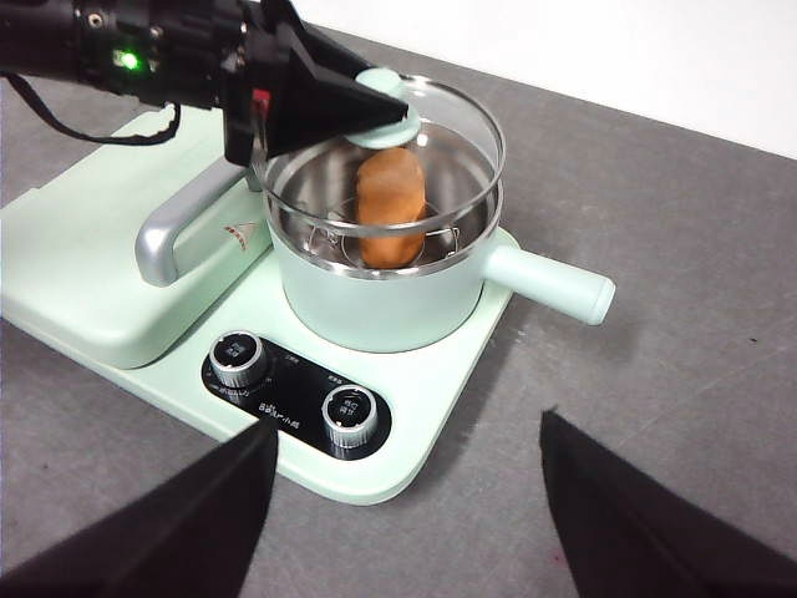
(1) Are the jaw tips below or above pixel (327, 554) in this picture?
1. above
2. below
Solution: 1
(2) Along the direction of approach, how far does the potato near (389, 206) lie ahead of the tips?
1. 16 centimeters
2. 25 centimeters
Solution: 2
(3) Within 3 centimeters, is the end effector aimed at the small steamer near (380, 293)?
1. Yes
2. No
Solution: 2
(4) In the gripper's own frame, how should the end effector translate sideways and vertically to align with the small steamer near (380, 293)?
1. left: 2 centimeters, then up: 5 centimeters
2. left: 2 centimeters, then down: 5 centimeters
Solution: 2
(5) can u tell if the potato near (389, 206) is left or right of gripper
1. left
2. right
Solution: 1
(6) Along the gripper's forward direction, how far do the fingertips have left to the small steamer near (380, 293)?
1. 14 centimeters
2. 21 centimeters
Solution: 2
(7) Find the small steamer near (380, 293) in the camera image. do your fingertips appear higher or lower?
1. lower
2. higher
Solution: 1
